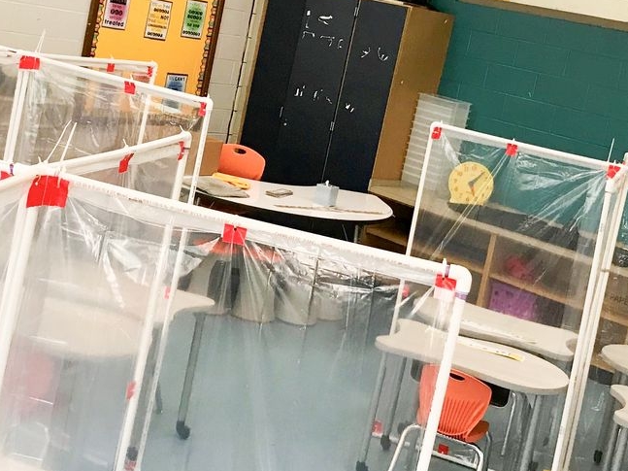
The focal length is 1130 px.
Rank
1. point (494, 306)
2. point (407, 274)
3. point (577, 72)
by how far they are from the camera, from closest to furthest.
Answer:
1. point (407, 274)
2. point (494, 306)
3. point (577, 72)

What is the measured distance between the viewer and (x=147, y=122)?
209 inches

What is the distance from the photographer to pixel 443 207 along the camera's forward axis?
5356 mm

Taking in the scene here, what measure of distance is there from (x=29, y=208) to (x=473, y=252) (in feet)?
10.00

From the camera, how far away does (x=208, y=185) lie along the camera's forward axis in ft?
21.5

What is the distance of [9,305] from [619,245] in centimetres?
316

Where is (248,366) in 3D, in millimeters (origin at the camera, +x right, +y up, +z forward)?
(-157, -315, 2717)

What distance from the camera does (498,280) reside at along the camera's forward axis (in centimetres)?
525

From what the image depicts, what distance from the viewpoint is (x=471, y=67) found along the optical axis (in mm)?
8270

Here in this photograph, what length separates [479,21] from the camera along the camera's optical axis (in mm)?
8219

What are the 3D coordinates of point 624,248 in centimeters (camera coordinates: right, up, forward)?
(135, -6, 501)

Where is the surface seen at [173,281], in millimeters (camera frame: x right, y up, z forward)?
(-350, -113, 2800)

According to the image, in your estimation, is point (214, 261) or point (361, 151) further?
point (361, 151)

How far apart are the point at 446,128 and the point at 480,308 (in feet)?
2.90

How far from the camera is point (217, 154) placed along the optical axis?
747 cm

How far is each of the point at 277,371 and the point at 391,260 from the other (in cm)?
40

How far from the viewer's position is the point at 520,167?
5.06 m

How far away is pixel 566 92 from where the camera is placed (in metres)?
7.76

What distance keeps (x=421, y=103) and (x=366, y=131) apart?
0.49 metres

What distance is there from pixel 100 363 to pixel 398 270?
848 millimetres

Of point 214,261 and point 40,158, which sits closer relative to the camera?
point 214,261

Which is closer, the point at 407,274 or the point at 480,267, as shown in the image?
the point at 407,274

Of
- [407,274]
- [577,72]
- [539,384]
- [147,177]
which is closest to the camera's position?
[407,274]
